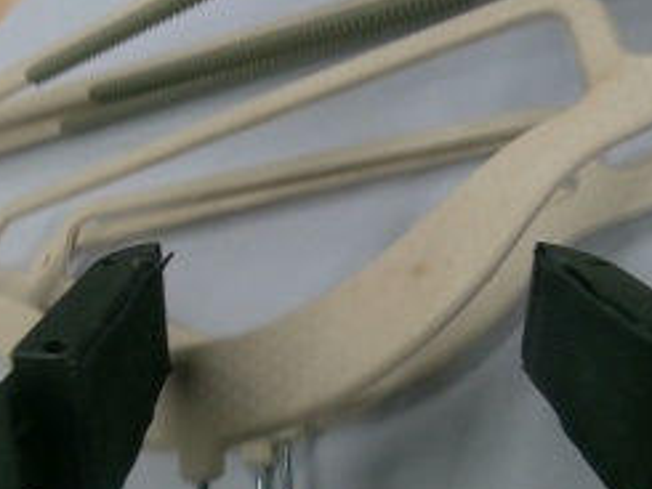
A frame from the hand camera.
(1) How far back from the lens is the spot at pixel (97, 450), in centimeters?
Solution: 7 centimeters
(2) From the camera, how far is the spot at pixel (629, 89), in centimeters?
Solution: 9 centimeters
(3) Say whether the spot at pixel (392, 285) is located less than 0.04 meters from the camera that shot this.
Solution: no
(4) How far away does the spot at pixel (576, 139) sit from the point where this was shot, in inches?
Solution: 3 inches
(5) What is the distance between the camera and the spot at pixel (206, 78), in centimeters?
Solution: 19 centimeters
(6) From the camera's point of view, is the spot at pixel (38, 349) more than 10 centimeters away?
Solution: no
